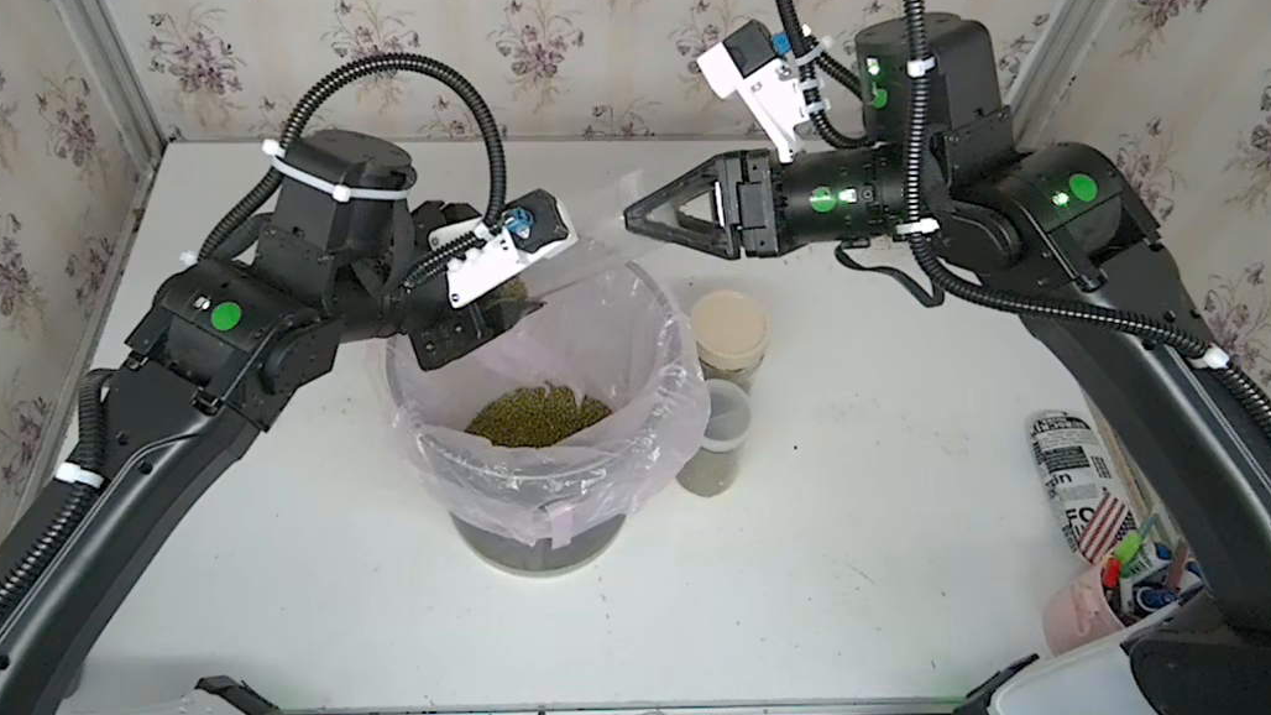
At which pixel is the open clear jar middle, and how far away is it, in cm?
(712, 471), 91.2 cm
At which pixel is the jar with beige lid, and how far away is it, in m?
(732, 342), 0.856 m
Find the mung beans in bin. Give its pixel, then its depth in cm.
(532, 417), 93.3 cm
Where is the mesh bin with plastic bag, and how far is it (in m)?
(540, 445), 0.659 m
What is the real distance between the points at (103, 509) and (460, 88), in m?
0.276
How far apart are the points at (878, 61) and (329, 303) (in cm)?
32.8
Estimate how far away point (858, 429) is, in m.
0.968
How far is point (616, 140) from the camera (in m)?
1.275
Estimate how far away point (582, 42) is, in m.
1.170
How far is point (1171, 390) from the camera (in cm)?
42.4
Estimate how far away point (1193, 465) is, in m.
0.426
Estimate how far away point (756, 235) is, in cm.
53.8
